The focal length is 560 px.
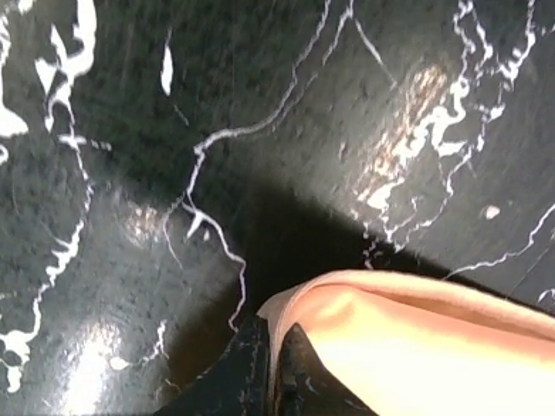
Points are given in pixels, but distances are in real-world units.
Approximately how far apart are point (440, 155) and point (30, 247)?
11.5 cm

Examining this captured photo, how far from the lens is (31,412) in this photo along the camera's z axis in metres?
0.180

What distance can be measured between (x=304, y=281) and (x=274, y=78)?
6.3 cm

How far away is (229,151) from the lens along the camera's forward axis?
144 millimetres

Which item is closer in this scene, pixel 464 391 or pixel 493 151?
pixel 493 151

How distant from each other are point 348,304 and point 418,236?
0.097 ft

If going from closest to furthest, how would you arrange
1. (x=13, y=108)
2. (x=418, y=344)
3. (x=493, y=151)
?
(x=13, y=108)
(x=493, y=151)
(x=418, y=344)

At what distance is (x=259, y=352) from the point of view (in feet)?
0.374

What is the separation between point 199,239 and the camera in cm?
15.6

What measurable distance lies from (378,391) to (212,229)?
8.7 centimetres

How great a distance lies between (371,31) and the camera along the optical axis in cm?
13.5

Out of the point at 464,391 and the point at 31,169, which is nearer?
the point at 31,169

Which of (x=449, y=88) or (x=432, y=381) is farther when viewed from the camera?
(x=432, y=381)

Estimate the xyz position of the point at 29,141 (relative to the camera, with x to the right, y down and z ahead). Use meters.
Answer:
(-0.059, -0.016, 0.135)

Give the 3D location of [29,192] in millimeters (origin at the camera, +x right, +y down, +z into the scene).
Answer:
(-63, -4, 141)

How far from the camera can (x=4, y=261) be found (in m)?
0.150

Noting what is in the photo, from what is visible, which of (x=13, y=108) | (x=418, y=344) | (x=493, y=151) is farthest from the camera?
(x=418, y=344)

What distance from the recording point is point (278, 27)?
131mm

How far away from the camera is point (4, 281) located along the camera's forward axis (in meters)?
0.153

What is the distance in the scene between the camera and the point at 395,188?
15.8 cm

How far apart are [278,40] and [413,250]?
7.6 cm

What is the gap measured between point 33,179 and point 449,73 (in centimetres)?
10.8

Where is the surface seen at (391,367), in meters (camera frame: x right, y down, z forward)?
(0.039, 0.054, 0.184)
